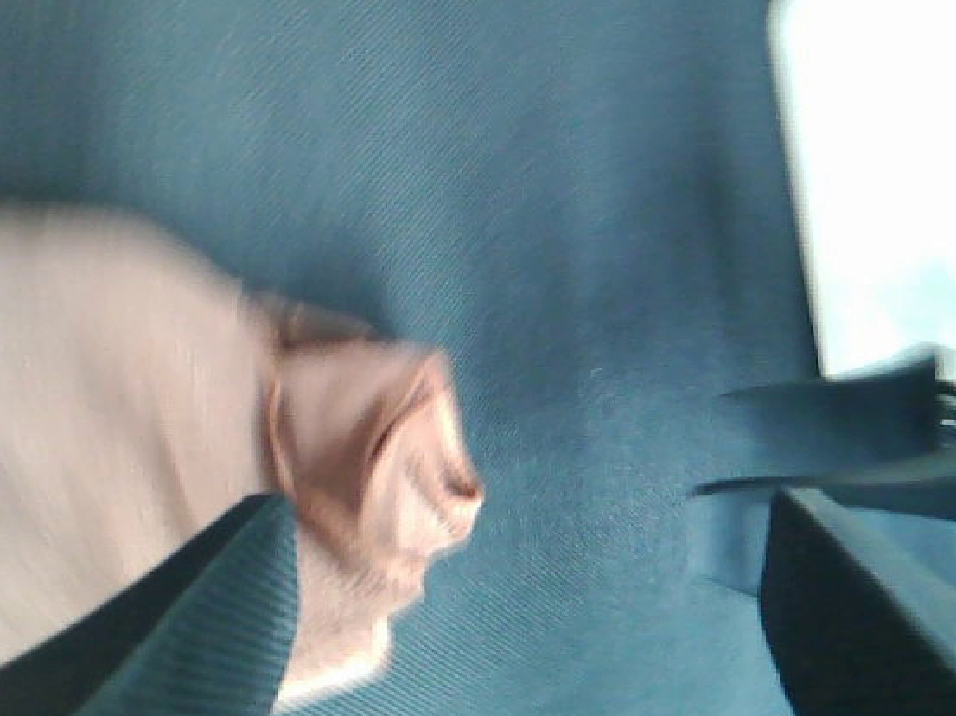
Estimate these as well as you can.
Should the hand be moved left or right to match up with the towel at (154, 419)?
Left.
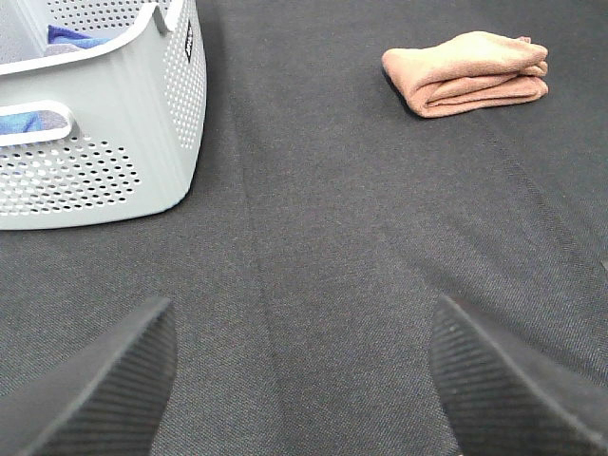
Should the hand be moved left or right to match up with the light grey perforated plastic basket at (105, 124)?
Left.
